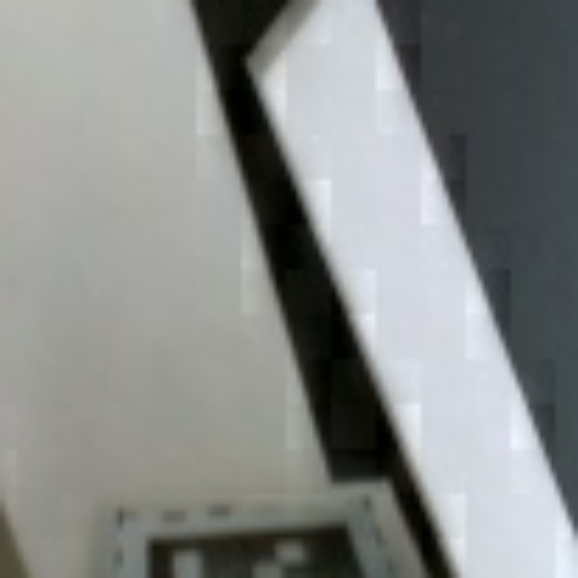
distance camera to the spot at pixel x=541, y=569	7.0 inches
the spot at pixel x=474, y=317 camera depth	6.7 inches
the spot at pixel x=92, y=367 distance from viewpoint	3.5 inches
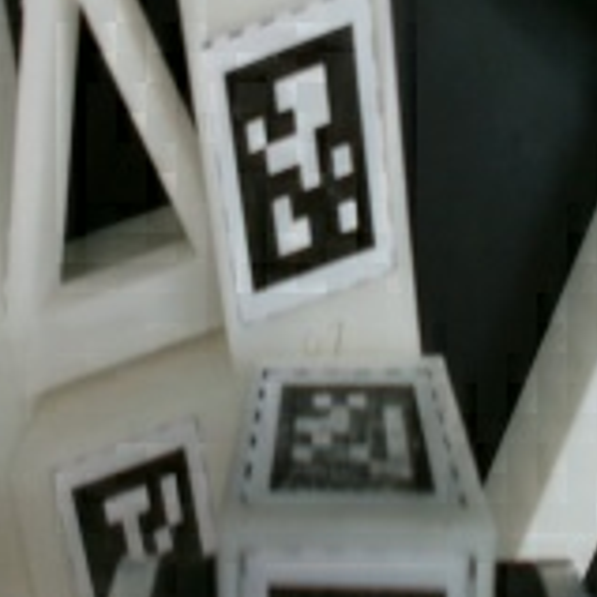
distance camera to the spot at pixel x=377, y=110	3.5 inches
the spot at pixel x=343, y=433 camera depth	3.0 inches
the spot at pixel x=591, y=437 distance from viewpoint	6.8 inches
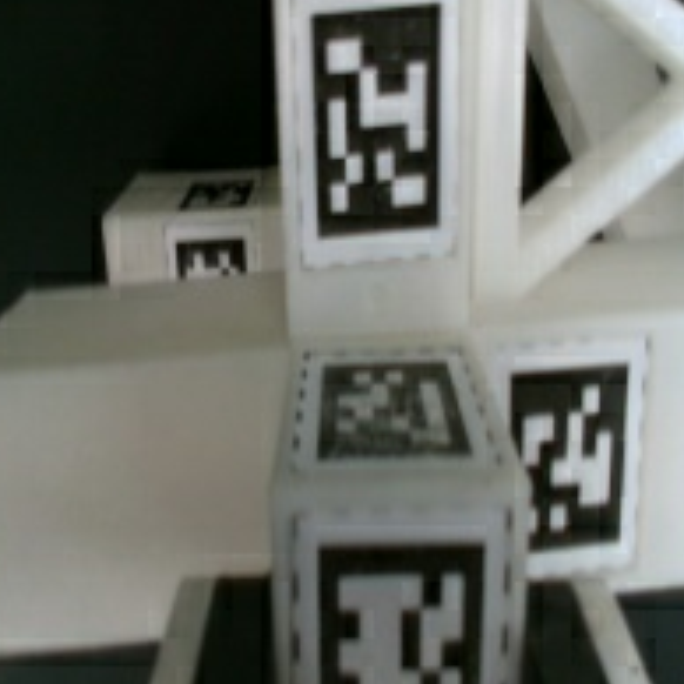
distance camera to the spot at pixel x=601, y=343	4.0 inches
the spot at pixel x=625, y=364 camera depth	4.0 inches
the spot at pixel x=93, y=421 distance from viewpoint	4.1 inches
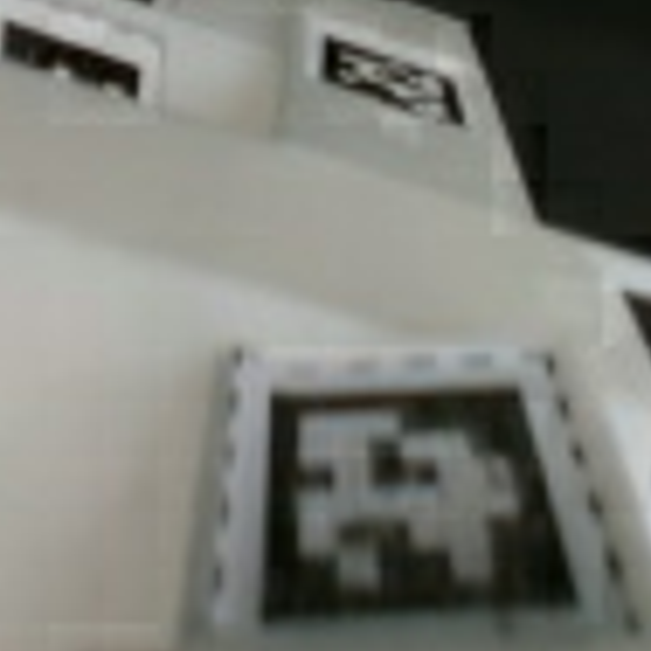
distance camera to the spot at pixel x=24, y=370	3.8 inches
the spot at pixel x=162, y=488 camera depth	3.9 inches
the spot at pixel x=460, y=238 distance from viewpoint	4.0 inches
